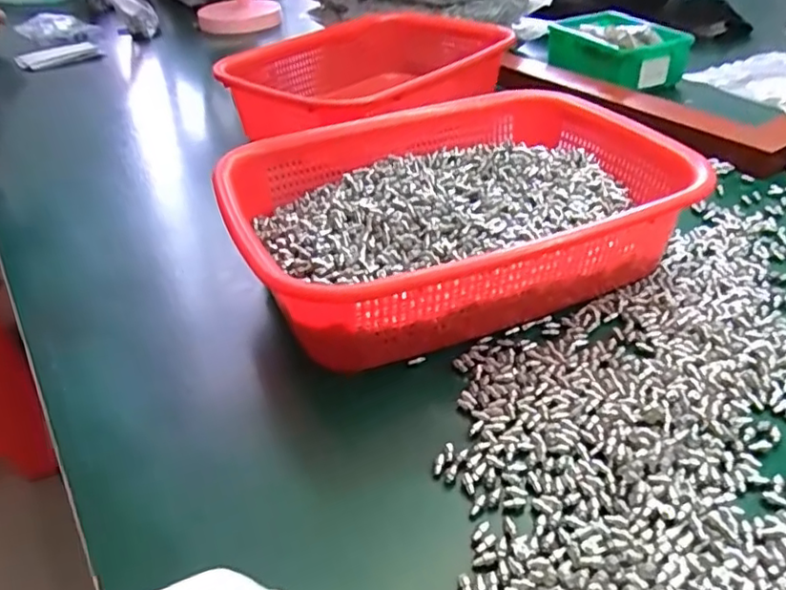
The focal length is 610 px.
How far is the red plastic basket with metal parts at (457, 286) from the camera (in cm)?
41.3
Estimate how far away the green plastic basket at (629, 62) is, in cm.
71.0
